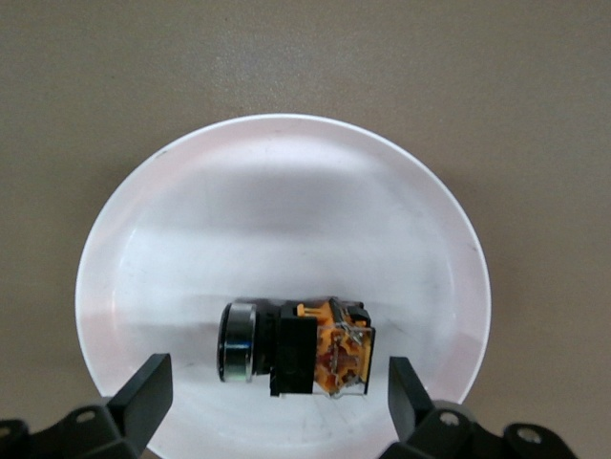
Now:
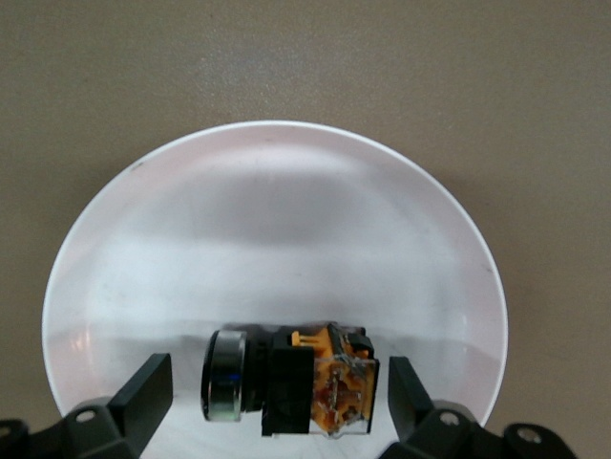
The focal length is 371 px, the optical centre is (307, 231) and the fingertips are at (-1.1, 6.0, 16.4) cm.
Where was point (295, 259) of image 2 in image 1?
[300, 240]
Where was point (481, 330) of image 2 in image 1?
[467, 305]
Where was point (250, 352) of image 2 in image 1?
[260, 322]
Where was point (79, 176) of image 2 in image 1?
[106, 163]
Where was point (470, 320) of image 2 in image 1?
[457, 296]
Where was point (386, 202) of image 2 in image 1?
[383, 188]
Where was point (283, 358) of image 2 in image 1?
[290, 327]
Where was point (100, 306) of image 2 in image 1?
[125, 282]
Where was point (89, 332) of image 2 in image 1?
[114, 307]
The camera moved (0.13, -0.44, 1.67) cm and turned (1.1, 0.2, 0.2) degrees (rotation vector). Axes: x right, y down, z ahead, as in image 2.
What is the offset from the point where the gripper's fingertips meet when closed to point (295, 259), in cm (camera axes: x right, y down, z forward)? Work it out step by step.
Match in image 1: (300, 240)
Lens distortion: small
Corrected for the turn = (300, 240) rotated by (-1.1, -0.2, -0.2) degrees = (299, 247)
Parallax in y = 247 − 259 = -12 px
Pixels from centre = 247 − 231 = 16 px
Depth = (focal length × move down − pixels from centre × move ahead) ÷ parallax = (371 × (-0.44) − 16 × 1.67) ÷ (-12) = (-163.24 − 26.72) ÷ (-12) = -189.96 ÷ (-12) = 15.8 cm
Right of the camera = (x − centre x) × depth ÷ focal length = (295 − 307) × 15.8 ÷ 371 = -0.5 cm
Down from the camera = (y − centre y) × depth ÷ focal length = (259 − 231) × 15.8 ÷ 371 = 1.2 cm
Offset = (right, down, depth) − fingertips = (-0.5, 1.2, 15.8) − (-1.1, 6.0, 16.4) = (0.6, -4.8, -0.6) cm
Between the fingers? no
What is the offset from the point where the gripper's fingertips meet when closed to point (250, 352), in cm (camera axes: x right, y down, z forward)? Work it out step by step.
Match in image 1: (260, 322)
Lens distortion: small
Corrected for the turn = (260, 322) rotated by (-1.1, -0.2, -0.2) degrees = (259, 330)
Parallax in y = 330 − 352 = -22 px
Pixels from centre = 330 − 231 = 99 px
Depth = (focal length × move down − pixels from centre × move ahead) ÷ parallax = (371 × (-0.44) − 99 × 1.67) ÷ (-22) = (-163.24 − 165.33) ÷ (-22) = -328.57 ÷ (-22) = 14.9 cm
Right of the camera = (x − centre x) × depth ÷ focal length = (250 − 307) × 14.9 ÷ 371 = -2.3 cm
Down from the camera = (y − centre y) × depth ÷ focal length = (352 − 231) × 14.9 ÷ 371 = 4.9 cm
Offset = (right, down, depth) − fingertips = (-2.3, 4.9, 14.9) − (-1.1, 6.0, 16.4) = (-1.2, -1.1, -1.5) cm
Between the fingers? maybe
